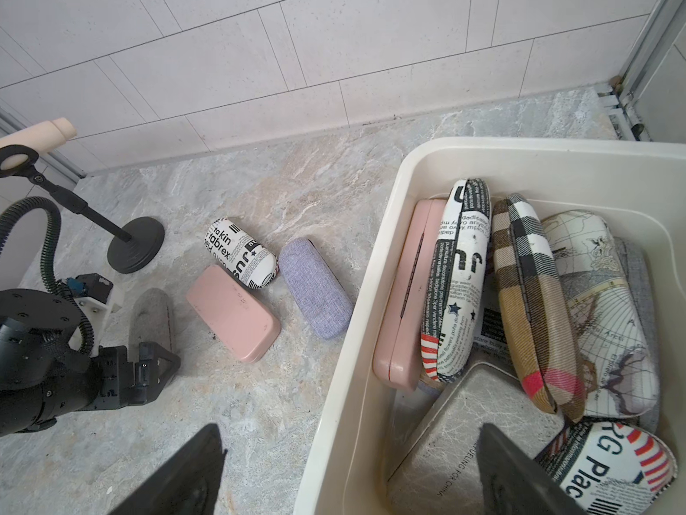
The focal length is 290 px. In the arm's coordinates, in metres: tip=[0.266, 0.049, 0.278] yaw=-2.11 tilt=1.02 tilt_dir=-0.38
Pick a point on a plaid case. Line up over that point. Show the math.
Plaid case: pixel (532, 301)
Where the gripper would land: (401, 449)
Gap right in the image ≈ 0.102 m
Gap up in the image ≈ 0.077 m
Image right, in the arm's axes = (cos(yaw), sin(yaw)) = (cos(-2.11), sin(-2.11)) = (-0.513, -0.858)
Image up, in the arm's axes = (-sin(yaw), cos(yaw)) = (0.858, -0.513)
Move = gap right × image right + gap up × image up = 0.102 × (-0.513, -0.858) + 0.077 × (0.858, -0.513) = (0.014, -0.127) m
New position = tip + move = (0.266, 0.049) + (0.014, -0.127) = (0.280, -0.078) m
Length of the move = √(0.014² + (-0.127)²) = 0.128 m
Already lined up (within 0.02 m)? 0.128 ≥ 0.02, so no
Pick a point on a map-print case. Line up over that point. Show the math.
Map-print case: pixel (603, 309)
Where the gripper would land: (401, 449)
Gap right in the image ≈ 0.156 m
Gap up in the image ≈ 0.080 m
Image right, in the arm's axes = (cos(yaw), sin(yaw)) = (cos(-2.11), sin(-2.11)) = (-0.513, -0.858)
Image up, in the arm's axes = (-sin(yaw), cos(yaw)) = (0.858, -0.513)
Move = gap right × image right + gap up × image up = 0.156 × (-0.513, -0.858) + 0.080 × (0.858, -0.513) = (-0.011, -0.175) m
New position = tip + move = (0.266, 0.049) + (-0.011, -0.175) = (0.255, -0.126) m
Length of the move = √((-0.011)² + (-0.175)²) = 0.175 m
Already lined up (within 0.02 m)? 0.175 ≥ 0.02, so no
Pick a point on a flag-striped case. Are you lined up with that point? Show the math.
Flag-striped case: pixel (459, 283)
Where the gripper would land: (401, 449)
Gap right in the image ≈ 0.060 m
Gap up in the image ≈ 0.095 m
Image right, in the arm's axes = (cos(yaw), sin(yaw)) = (cos(-2.11), sin(-2.11)) = (-0.513, -0.858)
Image up, in the arm's axes = (-sin(yaw), cos(yaw)) = (0.858, -0.513)
Move = gap right × image right + gap up × image up = 0.060 × (-0.513, -0.858) + 0.095 × (0.858, -0.513) = (0.051, -0.100) m
New position = tip + move = (0.266, 0.049) + (0.051, -0.100) = (0.317, -0.051) m
Length of the move = √(0.051² + (-0.100)²) = 0.112 m
Lined up (within 0.02 m)? 0.112 ≥ 0.02, so no
